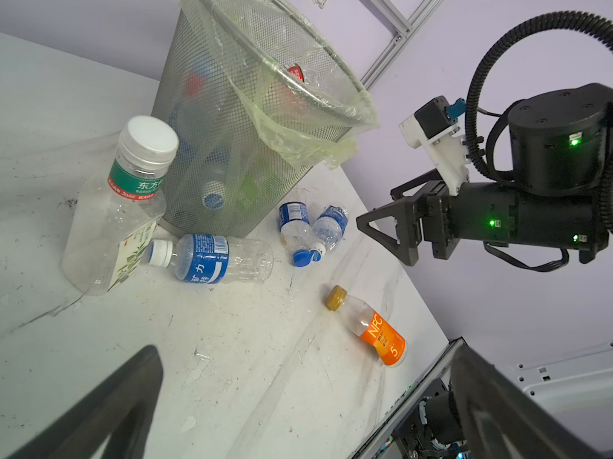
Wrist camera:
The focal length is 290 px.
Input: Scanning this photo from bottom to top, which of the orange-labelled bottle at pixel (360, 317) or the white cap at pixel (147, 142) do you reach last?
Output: the white cap
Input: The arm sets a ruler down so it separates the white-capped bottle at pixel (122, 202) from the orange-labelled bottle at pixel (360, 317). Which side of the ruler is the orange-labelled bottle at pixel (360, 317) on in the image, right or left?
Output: right
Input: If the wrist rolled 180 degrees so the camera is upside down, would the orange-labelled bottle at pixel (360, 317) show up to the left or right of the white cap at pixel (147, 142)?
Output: left
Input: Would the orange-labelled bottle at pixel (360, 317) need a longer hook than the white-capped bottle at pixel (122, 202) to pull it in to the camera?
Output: yes
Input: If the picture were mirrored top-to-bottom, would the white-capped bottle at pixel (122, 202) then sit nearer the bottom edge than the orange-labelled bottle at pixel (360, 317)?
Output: yes
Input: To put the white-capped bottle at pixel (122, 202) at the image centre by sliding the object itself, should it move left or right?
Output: right
